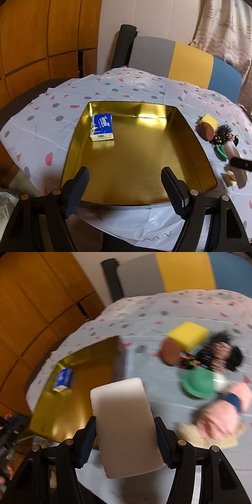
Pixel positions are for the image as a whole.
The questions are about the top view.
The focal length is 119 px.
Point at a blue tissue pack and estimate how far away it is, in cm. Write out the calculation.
Pixel: (102, 127)
Endpoints: (91, 128), (112, 126)
Span in the image = sqrt((112 - 91)^2 + (128 - 126)^2) = 21 px
Real span ≈ 5.1 cm
Depth = focal length * real span / span in the image = 119 * 5.1 / 21 = 28.9 cm
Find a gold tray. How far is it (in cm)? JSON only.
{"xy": [137, 155], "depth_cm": 26.9}
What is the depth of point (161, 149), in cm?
28.7
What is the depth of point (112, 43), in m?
1.091
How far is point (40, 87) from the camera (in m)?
0.545
